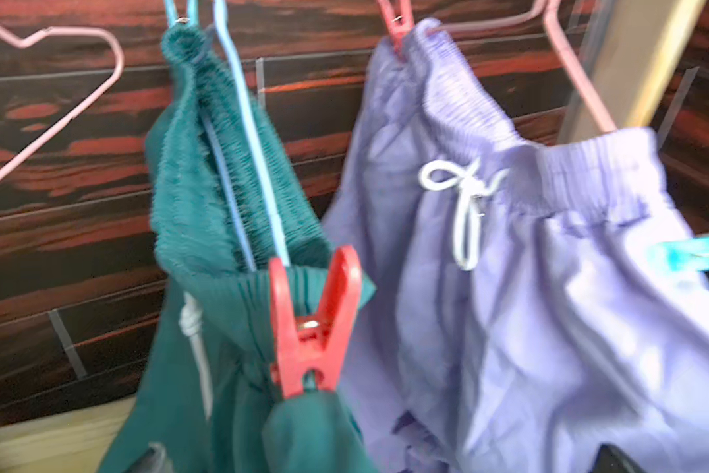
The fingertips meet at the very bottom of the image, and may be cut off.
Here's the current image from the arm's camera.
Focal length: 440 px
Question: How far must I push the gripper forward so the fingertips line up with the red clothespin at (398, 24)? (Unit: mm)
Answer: That'd be 332 mm.

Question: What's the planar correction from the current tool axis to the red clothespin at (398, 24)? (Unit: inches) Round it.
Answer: Move 1 in right and 2 in up.

